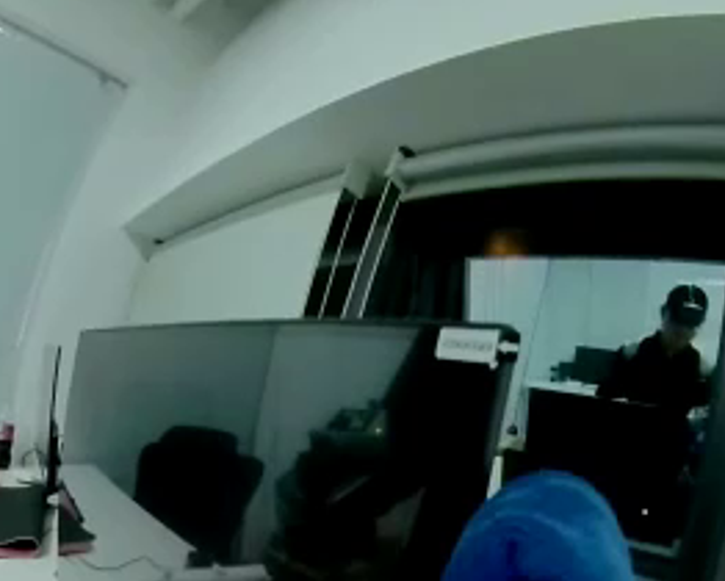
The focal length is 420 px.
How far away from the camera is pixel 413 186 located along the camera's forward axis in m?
0.930

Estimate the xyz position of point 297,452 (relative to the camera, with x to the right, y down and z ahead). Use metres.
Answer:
(-0.028, 0.062, 0.165)

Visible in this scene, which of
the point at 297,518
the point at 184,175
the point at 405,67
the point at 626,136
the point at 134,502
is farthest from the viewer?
the point at 184,175

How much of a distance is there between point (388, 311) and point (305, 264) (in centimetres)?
21.6

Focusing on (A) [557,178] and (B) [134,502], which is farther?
(A) [557,178]

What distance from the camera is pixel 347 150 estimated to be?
3.323 ft

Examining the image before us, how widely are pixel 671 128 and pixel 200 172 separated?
1.175 m

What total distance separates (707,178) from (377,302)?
644mm

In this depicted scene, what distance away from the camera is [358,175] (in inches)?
40.97

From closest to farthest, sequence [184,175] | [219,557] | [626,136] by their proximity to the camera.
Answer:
[219,557] → [626,136] → [184,175]

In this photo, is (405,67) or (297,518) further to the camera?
(405,67)

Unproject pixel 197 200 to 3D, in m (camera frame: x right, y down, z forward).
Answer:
(-0.529, -0.302, 1.463)

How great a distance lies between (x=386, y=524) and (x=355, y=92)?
0.849 meters

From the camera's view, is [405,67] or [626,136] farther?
[405,67]

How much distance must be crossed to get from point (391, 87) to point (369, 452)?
782 mm

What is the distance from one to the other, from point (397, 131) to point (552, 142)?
1.043 feet

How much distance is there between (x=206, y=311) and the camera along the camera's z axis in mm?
1274

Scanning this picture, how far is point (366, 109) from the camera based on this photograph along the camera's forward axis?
86.9cm

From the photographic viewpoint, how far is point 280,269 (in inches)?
41.79

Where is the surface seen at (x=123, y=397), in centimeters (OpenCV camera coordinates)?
(-20.3, 7.4, 34.7)

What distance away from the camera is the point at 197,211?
1542 mm

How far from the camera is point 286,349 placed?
195 millimetres

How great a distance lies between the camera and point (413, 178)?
36.28 inches
